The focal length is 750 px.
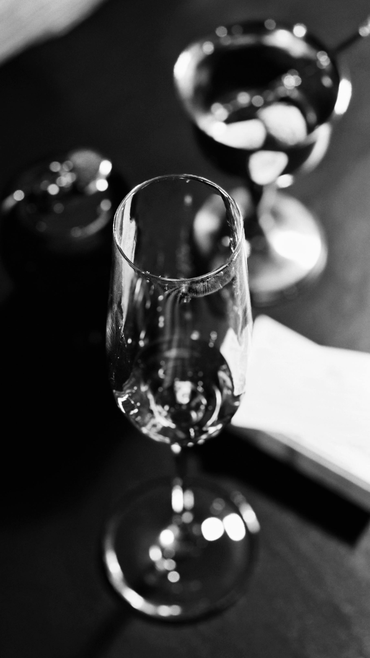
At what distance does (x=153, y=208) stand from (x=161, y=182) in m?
0.04

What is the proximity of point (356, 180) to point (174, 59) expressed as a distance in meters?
0.21

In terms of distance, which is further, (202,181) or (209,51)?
(209,51)

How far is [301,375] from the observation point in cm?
53

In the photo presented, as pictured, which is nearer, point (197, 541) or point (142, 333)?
point (142, 333)

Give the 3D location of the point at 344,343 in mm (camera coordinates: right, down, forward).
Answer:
(119, 11, 561)

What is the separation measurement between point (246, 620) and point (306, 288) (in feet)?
0.82

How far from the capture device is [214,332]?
427 mm

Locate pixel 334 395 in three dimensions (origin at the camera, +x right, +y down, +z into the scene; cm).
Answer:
(10, 5, 52)

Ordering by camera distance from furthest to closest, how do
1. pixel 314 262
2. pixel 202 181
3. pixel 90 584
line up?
1. pixel 314 262
2. pixel 90 584
3. pixel 202 181

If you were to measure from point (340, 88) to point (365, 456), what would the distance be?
0.25 metres

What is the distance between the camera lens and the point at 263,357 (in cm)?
54

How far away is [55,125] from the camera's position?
26.7 inches

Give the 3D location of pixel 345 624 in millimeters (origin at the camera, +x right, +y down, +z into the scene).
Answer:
(100, 185, 468)

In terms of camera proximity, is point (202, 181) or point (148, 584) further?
point (148, 584)

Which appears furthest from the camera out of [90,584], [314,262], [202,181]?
[314,262]

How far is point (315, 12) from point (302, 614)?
555 millimetres

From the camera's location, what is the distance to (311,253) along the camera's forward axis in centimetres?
60

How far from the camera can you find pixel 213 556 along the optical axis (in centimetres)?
53

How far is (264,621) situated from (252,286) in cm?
24

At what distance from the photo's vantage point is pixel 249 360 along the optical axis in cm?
40

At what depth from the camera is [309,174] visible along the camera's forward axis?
64 cm

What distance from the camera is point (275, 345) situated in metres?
0.54
